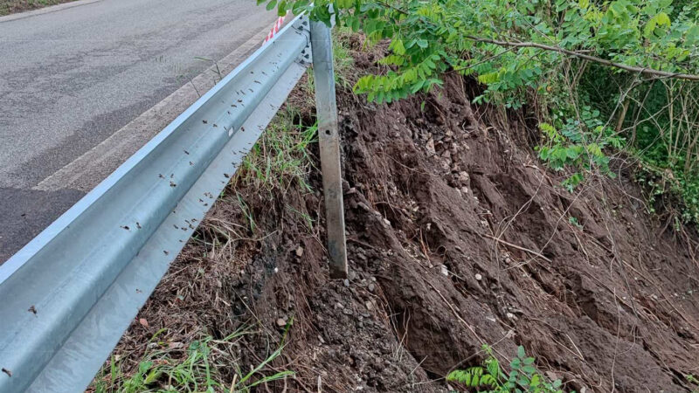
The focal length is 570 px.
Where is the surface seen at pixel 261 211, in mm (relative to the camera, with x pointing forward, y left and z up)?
(3057, 474, -83)

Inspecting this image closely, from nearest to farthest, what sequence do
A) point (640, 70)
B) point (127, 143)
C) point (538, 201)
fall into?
point (640, 70), point (127, 143), point (538, 201)

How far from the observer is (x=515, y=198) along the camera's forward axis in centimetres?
587

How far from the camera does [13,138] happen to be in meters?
3.80

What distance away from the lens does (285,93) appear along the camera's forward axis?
2.56 metres

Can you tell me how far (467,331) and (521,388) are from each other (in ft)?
2.12

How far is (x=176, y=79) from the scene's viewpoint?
5117mm

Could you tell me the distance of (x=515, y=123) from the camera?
277 inches

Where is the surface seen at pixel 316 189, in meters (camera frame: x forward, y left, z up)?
(3.68, 0.21, 0.05)

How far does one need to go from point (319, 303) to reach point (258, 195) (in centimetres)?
69

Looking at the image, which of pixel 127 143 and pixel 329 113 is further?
pixel 127 143

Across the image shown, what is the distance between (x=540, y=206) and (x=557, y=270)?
2.55ft

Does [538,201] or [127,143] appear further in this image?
[538,201]

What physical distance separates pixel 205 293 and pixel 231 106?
37.0 inches

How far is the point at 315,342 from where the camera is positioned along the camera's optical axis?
2908 millimetres

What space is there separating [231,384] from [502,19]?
2.38 meters

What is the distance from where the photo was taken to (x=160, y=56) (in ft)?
19.6

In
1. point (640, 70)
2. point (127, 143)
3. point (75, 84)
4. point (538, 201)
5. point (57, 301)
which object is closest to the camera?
point (57, 301)

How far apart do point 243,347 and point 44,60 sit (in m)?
4.70

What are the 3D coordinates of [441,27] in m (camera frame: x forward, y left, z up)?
(2.76, -0.45, 0.82)

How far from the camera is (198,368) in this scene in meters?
2.03

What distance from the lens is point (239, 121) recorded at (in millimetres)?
1837

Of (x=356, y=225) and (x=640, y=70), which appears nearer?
(x=640, y=70)
